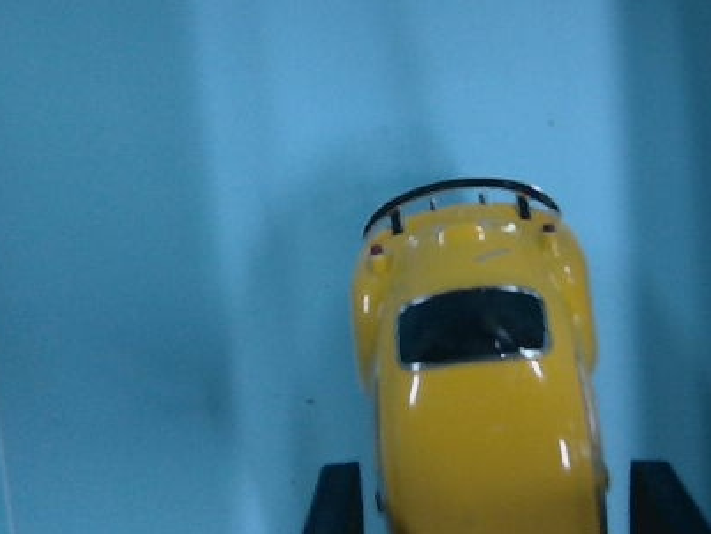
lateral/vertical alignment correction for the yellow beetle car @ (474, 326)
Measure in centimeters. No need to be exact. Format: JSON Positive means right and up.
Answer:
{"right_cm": 0, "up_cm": 4}
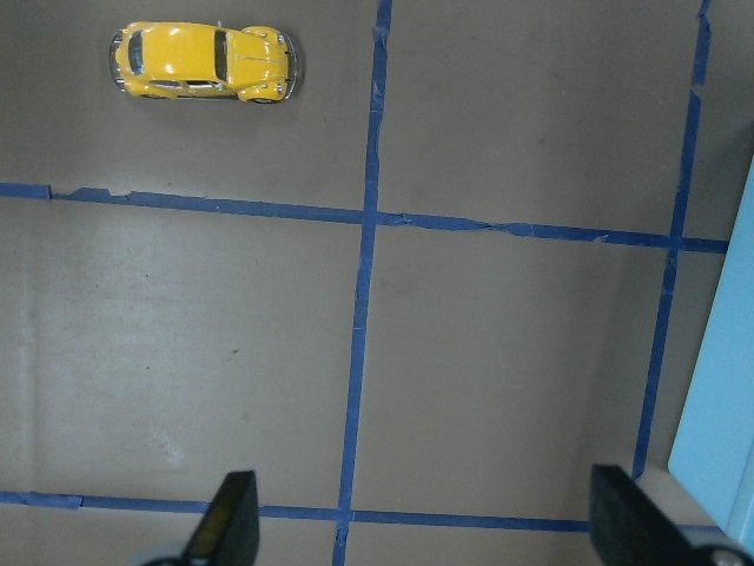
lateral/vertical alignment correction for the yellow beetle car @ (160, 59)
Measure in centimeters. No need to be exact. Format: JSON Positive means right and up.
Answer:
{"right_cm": -16, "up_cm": 18}
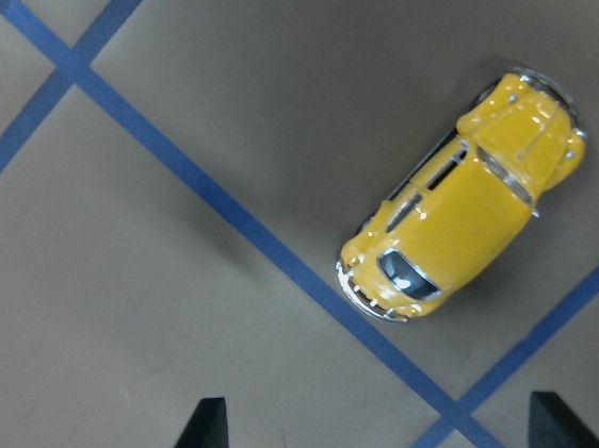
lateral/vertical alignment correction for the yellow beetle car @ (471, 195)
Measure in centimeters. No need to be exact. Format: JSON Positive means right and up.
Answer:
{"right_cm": 4, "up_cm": 7}
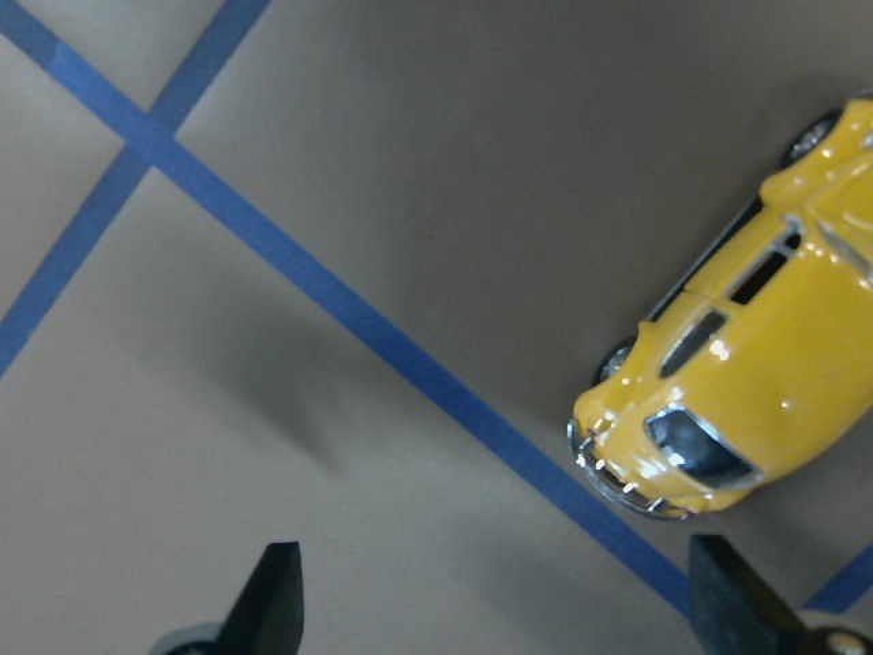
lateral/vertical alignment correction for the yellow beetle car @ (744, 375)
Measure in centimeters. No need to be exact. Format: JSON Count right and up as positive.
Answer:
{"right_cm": 6, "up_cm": 5}
